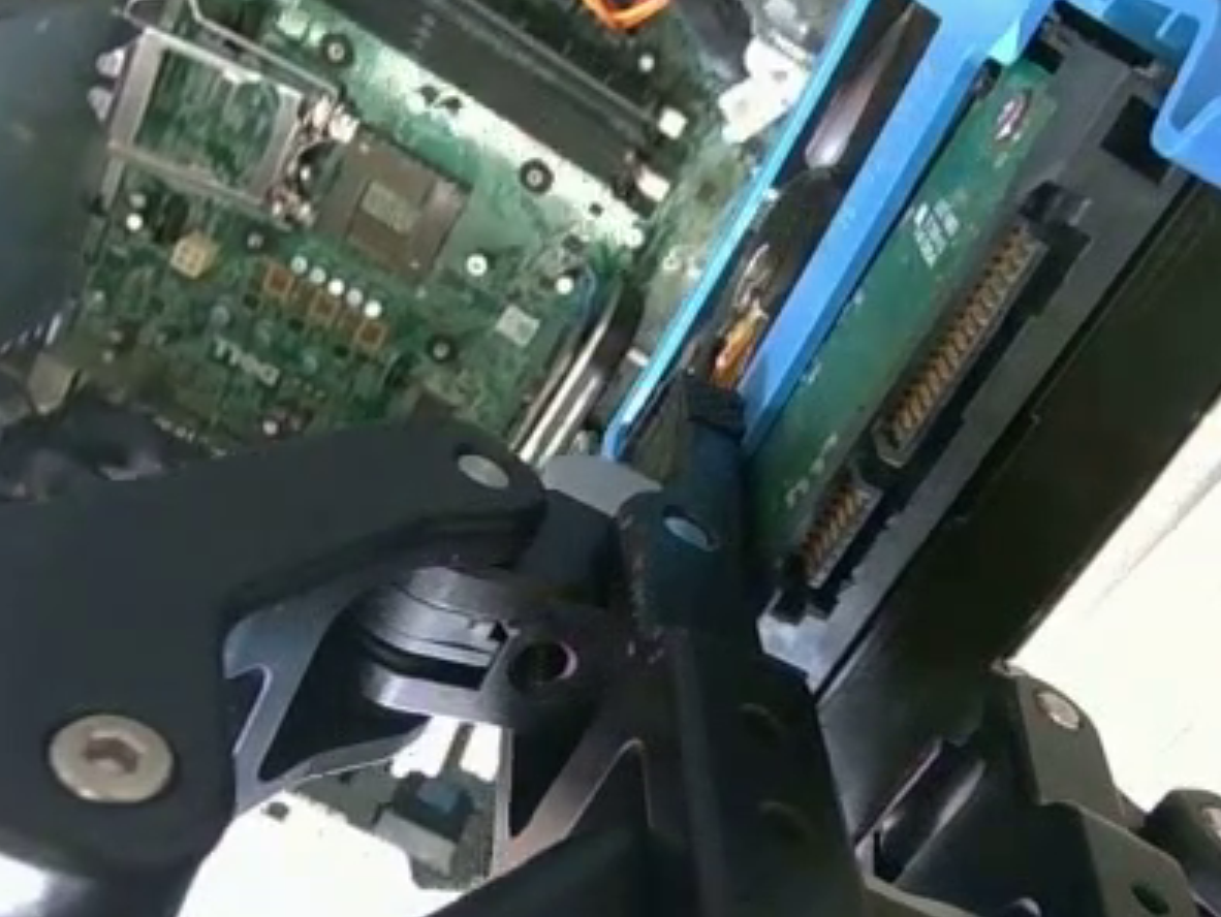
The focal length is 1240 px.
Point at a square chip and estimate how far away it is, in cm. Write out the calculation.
Location: (392, 206)
Opposite edges: (335, 179), (447, 238)
Size in pixels = √((447 − 335)² + (238 − 179)²) = 127 px
Physical size ≈ 4.3 cm
Depth = focal length × physical size / size in pixels = 1240 × 4.3 / 127 = 42.0 cm
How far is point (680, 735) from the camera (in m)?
0.086
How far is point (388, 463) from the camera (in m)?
0.103
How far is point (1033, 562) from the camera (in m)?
0.123
